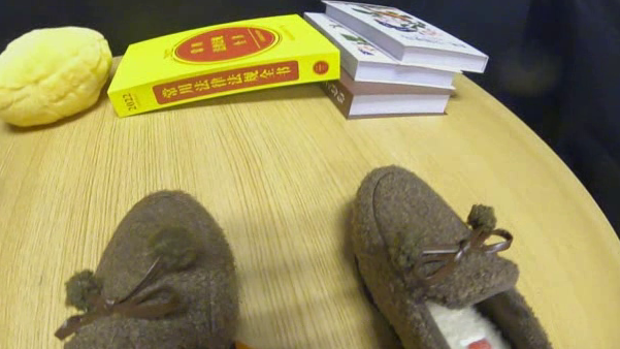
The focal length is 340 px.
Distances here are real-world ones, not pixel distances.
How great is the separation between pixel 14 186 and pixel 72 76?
156 mm

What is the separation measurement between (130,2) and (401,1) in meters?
0.566

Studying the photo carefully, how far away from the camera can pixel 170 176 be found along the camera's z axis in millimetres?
288

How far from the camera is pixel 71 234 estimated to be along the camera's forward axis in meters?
0.218

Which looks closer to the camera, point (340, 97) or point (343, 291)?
point (343, 291)

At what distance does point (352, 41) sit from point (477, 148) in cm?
22.6

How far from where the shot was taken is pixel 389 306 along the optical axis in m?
0.183

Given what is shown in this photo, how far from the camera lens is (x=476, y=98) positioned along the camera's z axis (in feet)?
1.714

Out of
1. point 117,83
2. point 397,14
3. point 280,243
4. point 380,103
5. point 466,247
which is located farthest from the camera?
point 397,14

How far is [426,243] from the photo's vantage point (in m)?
0.181

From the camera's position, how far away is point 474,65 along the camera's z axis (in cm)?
43.4

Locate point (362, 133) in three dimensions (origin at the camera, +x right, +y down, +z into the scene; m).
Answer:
(0.061, -0.053, 0.381)

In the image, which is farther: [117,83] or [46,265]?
[117,83]

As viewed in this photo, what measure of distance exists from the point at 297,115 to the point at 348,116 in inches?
2.35

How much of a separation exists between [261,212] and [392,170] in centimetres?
11.0

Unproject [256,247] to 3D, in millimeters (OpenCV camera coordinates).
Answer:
(-38, 61, 242)

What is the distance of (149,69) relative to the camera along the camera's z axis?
1.176 feet

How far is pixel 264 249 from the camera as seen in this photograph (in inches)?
9.53

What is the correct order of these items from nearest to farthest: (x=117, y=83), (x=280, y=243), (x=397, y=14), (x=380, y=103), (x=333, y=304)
(x=333, y=304)
(x=280, y=243)
(x=117, y=83)
(x=380, y=103)
(x=397, y=14)

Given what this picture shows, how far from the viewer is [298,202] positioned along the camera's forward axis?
0.284 metres

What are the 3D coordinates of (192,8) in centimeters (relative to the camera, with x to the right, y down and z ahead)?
(-19.5, -36.7, 54.3)

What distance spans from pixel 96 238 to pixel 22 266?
0.071 meters
